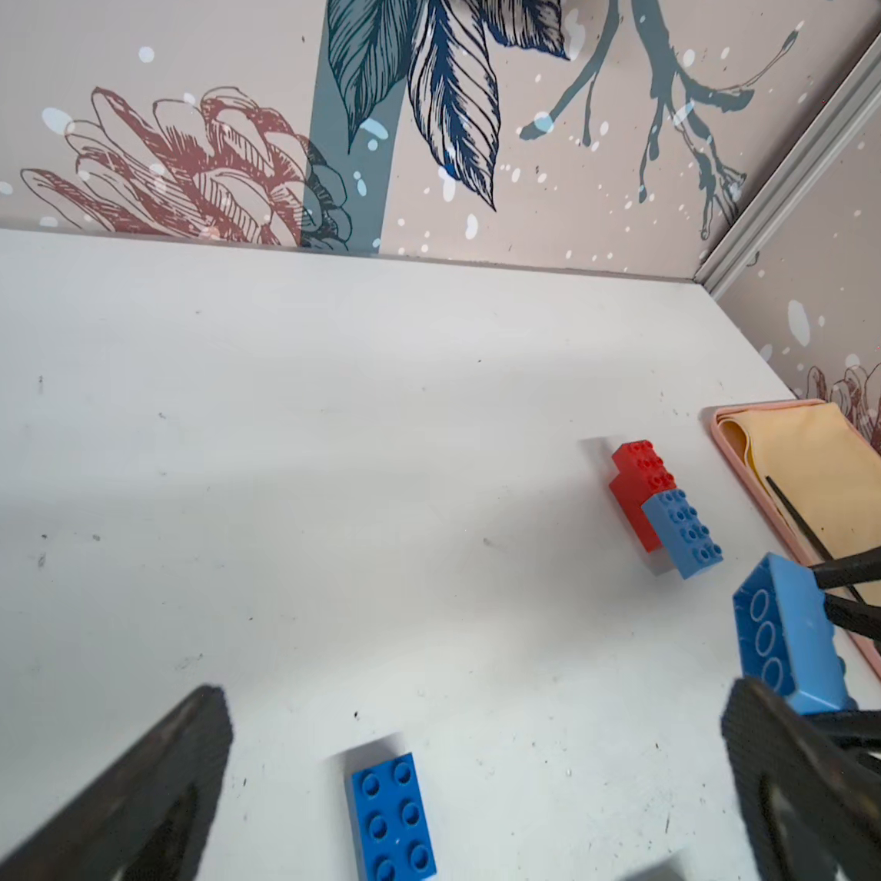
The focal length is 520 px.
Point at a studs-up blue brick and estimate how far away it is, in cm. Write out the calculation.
Location: (384, 786)
Endpoints: (358, 827), (424, 814)
Size in the image = sqrt((424 - 358)**2 + (827 - 814)**2) = 67 px
Physical size ~ 3.1 cm
Depth = focal length * physical size / size in the image = 520 * 3.1 / 67 = 24.1 cm
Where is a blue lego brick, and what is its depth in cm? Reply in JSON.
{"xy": [671, 513], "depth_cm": 41.7}
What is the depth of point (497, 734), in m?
0.305
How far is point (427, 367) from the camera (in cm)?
47.4
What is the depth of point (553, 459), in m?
0.464
